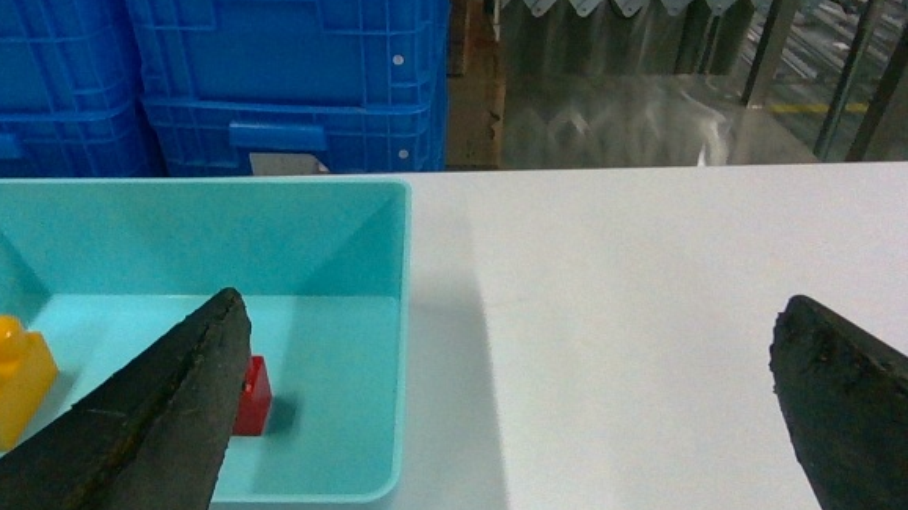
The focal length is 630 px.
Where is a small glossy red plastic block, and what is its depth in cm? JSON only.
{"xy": [256, 394], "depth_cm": 35.8}
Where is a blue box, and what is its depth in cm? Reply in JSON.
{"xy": [327, 476], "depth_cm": 34.8}
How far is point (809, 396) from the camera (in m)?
0.088
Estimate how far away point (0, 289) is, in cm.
44.3
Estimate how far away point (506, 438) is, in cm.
37.4
